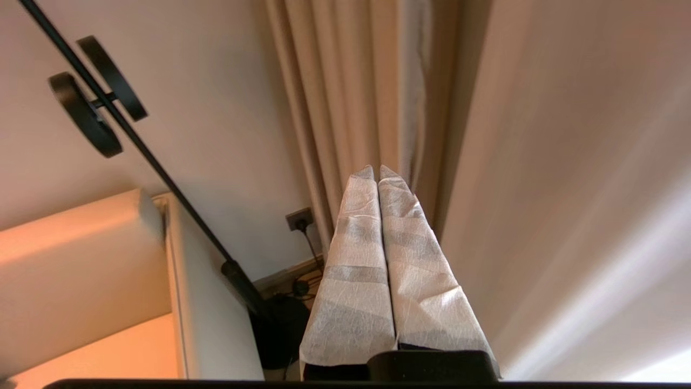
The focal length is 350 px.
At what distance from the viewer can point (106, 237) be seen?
774mm

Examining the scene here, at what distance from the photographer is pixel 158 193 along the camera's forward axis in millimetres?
907

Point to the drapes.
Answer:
(350, 96)

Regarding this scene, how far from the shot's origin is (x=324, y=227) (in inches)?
42.19

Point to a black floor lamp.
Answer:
[135,140]

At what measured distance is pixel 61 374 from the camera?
0.941m

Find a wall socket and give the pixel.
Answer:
(299, 216)
